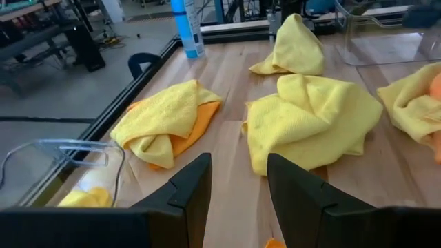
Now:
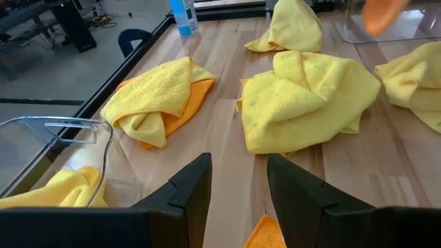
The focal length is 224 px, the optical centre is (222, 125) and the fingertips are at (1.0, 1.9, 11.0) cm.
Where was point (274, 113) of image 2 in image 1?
[278, 136]
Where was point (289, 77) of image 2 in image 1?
[293, 100]
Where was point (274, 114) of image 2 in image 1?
[279, 137]
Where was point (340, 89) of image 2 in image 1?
[343, 113]
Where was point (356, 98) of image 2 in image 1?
[359, 121]
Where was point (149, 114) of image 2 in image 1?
[157, 136]
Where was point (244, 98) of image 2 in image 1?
[249, 120]
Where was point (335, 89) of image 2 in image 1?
[338, 113]
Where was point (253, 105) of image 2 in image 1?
[259, 127]
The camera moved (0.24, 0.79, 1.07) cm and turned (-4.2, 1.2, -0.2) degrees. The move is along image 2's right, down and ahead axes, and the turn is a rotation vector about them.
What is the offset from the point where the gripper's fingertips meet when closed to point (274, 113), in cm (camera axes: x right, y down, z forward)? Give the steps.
In image 1: (278, 136)
Lens distortion: small
Without the rotation = (278, 136) rotated by (4.2, -1.2, 0.2) degrees = (273, 120)
Disparity in y = 120 - 113 = 7 px, too small to triangulate
Depth by eye ≈ 27.2 cm
Right of the camera = (x - centre x) × depth / focal length = (274 - 222) × 27.2 / 224 = 6.3 cm
Down from the camera = (y - centre y) × depth / focal length = (113 - 125) × 27.2 / 224 = -1.5 cm
From the fingertips = (right, down, depth) - fingertips = (6.3, -1.5, 27.2) - (1.0, 1.9, 11.0) = (5.3, -3.4, 16.2) cm
Would the fingertips close on that exact spot? no
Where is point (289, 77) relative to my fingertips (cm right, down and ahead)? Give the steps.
In image 1: (293, 100)
Lens distortion: small
Without the rotation = (293, 100) rotated by (4.2, -1.2, 0.2) degrees = (289, 84)
Disparity in y = 84 - 77 = 7 px, too small to triangulate
Depth by eye ≈ 32.0 cm
Right of the camera ≈ 9.7 cm
Down from the camera ≈ -7.0 cm
From the fingertips = (right, down, depth) - fingertips = (9.7, -7.0, 32.0) - (1.0, 1.9, 11.0) = (8.7, -8.9, 21.0) cm
Would the fingertips close on that exact spot? no
